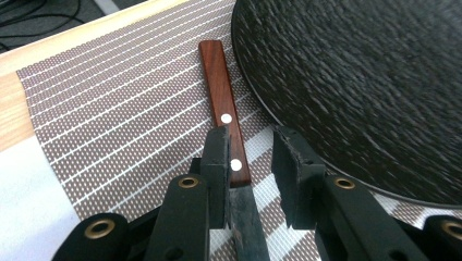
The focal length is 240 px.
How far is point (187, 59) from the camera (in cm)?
16.1
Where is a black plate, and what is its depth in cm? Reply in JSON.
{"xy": [350, 63], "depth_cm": 16.2}
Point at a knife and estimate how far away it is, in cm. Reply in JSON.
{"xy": [245, 223], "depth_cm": 9.3}
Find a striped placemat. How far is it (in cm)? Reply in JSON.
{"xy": [118, 100], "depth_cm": 14.1}
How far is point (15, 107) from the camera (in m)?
0.141
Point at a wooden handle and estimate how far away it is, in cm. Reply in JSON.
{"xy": [220, 95], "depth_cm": 13.1}
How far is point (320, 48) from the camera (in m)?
0.163
